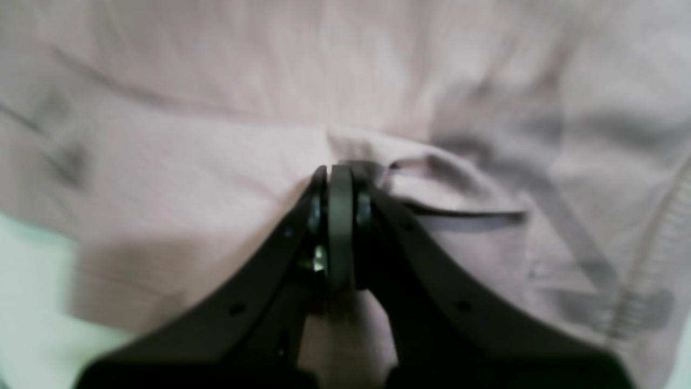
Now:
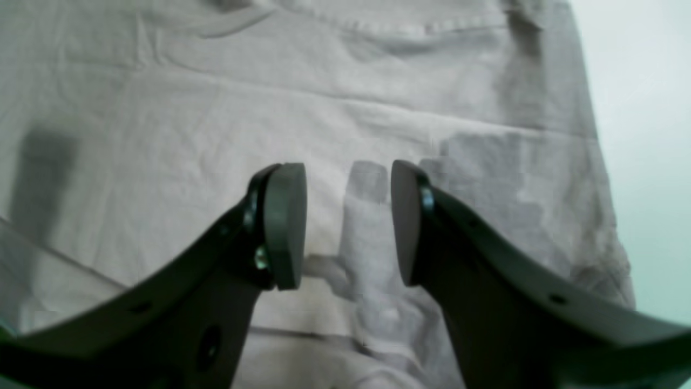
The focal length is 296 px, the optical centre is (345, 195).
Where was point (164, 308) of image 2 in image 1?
on the gripper
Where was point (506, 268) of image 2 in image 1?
on the gripper
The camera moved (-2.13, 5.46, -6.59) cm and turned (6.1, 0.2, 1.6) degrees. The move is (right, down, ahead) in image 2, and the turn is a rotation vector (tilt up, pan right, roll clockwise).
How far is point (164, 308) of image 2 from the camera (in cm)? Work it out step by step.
Same point in image 1: it moves with the camera, so can't triangulate
Depth by eye ≈ 5.4 cm
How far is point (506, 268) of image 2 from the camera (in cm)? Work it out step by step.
Same point in image 1: it moves with the camera, so can't triangulate
Depth by eye ≈ 6.2 cm
